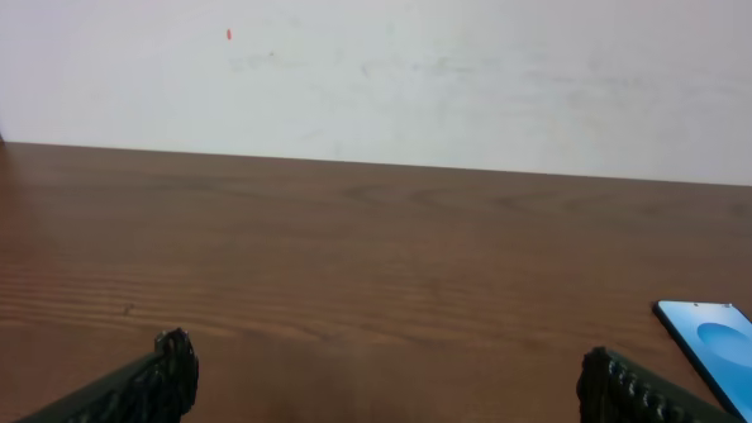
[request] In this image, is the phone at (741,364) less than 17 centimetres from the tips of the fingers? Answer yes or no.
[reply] no
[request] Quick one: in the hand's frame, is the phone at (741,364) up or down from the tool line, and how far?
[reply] down: 16.0 centimetres
